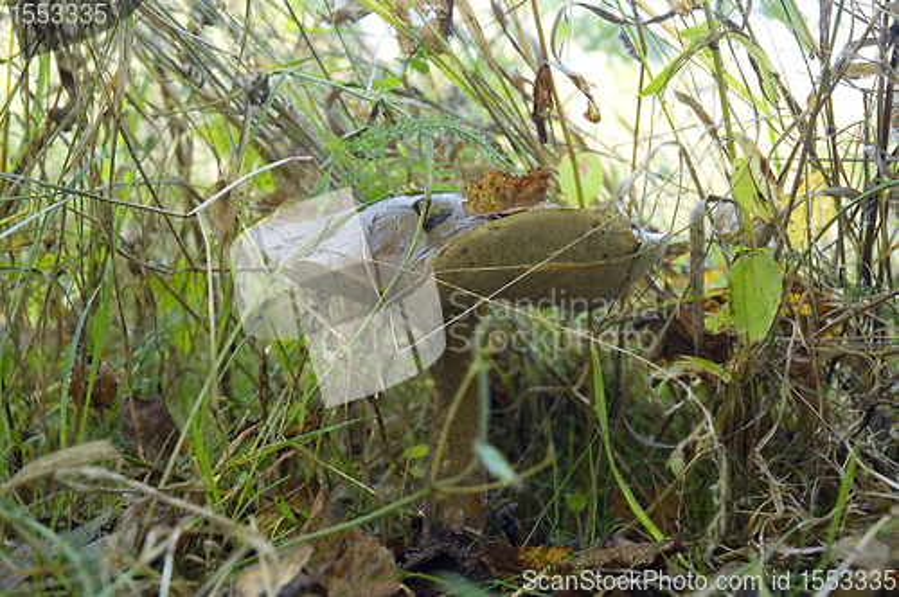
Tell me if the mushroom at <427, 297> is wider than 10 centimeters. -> Yes
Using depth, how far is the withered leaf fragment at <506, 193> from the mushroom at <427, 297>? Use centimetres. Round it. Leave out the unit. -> 5
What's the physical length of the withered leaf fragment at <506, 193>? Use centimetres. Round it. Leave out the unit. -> 3
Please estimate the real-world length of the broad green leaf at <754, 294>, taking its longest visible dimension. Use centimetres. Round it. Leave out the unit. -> 3
